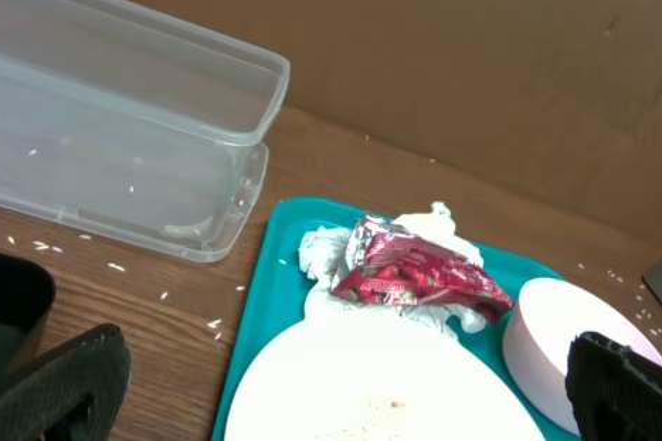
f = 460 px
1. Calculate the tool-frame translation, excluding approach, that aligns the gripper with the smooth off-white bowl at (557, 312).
Right 6.0 inches / down 6.2 inches
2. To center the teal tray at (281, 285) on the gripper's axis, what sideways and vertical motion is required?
Left 2.0 inches / down 5.4 inches
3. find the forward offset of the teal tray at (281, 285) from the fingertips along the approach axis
Approx. 7.7 inches
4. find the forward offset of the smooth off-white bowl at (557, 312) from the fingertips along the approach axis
Approx. 7.5 inches
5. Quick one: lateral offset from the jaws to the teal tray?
Left 2.0 inches
